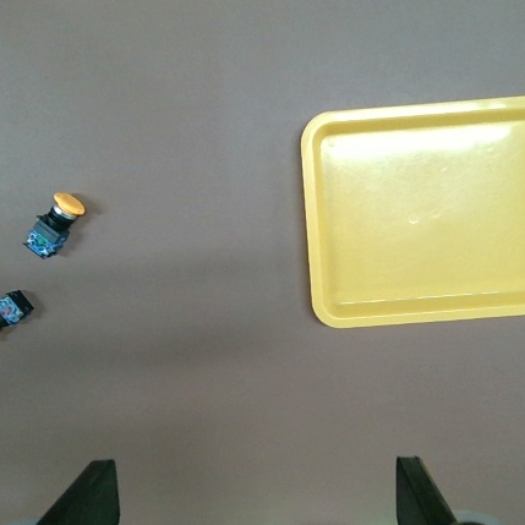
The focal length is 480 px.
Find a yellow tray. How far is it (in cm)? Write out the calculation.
Position in the image: (442, 207)
Edges: (440, 105), (456, 318)
Size in the image = √((456 − 440)² + (318 − 105)²) = 214 px
Real size ≈ 26.2 cm
Depth = focal length × real size ÷ size in the image = 480 × 26.2 ÷ 214 = 58.8 cm
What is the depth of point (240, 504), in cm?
70.2
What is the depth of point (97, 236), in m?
0.611
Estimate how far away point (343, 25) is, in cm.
55.1
